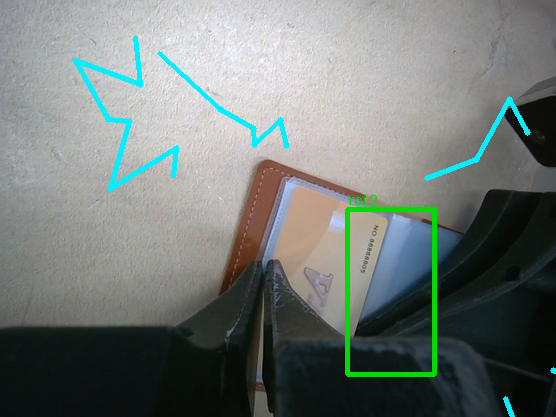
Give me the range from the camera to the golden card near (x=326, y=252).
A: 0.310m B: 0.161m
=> B
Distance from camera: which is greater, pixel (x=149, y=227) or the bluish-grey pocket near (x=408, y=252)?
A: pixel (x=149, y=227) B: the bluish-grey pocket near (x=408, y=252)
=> B
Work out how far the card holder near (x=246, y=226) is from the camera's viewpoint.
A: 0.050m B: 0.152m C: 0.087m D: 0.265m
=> B
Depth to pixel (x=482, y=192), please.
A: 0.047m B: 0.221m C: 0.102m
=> B
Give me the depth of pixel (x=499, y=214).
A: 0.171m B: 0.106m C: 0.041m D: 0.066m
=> A
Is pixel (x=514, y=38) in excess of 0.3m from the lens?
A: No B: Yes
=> A
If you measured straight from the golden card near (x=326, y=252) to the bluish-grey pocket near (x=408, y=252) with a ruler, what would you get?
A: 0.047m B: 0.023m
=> A
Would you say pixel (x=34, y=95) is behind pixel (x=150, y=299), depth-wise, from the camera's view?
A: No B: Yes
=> A
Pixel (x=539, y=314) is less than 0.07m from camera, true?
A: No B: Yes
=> A
